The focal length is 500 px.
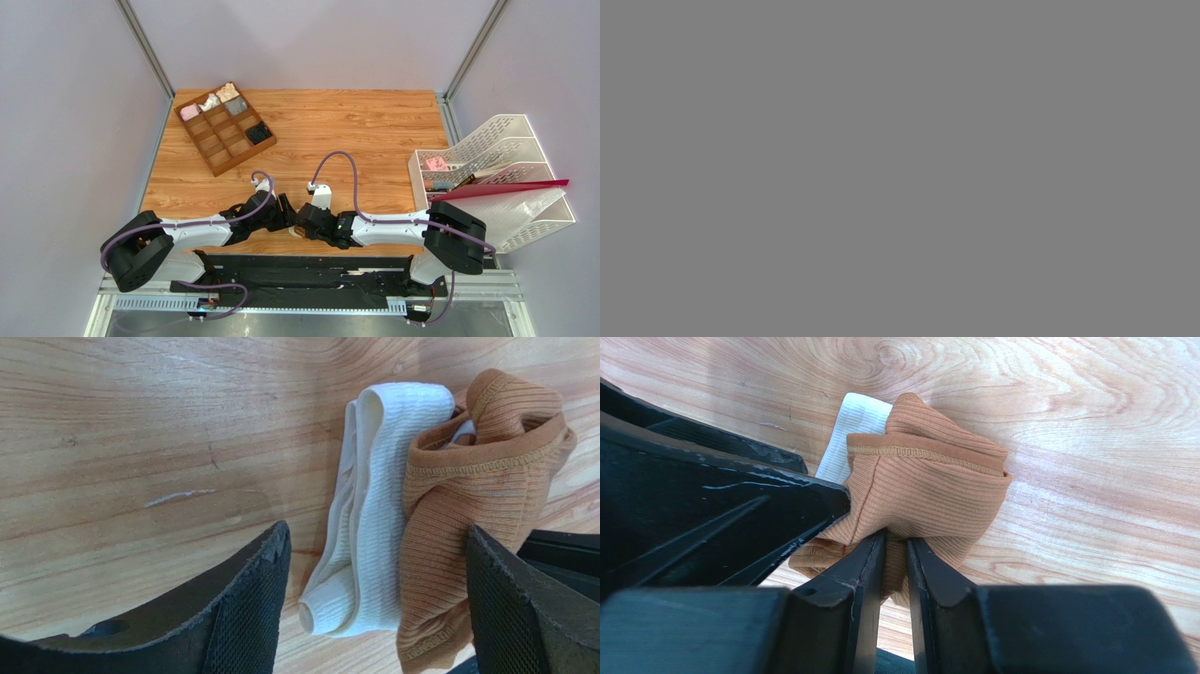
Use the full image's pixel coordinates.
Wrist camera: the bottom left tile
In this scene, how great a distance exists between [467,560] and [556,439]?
0.043 metres

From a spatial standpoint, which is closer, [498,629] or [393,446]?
[498,629]

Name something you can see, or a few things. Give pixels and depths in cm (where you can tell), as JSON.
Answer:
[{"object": "cream-white band", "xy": [376, 491]}, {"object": "underwear", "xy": [476, 491], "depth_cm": 13.5}]

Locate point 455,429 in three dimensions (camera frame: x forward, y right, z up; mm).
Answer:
(148, 48, 23)

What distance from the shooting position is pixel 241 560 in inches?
4.63

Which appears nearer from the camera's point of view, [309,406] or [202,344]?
[202,344]

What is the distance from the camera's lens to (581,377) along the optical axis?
0.735 ft

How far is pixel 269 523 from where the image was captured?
0.158 meters

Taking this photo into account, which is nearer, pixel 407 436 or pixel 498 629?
pixel 498 629

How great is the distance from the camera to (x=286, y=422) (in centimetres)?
15.1

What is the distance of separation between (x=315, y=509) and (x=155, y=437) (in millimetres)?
56

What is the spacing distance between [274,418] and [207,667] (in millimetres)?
82

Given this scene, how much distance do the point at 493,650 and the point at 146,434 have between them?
98mm

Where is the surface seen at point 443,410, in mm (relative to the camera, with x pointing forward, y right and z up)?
(147, 44, 29)

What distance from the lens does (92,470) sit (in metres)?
0.128

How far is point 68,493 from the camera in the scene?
0.127m

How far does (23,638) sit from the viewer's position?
13.4 centimetres

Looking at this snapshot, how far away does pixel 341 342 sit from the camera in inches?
5.97
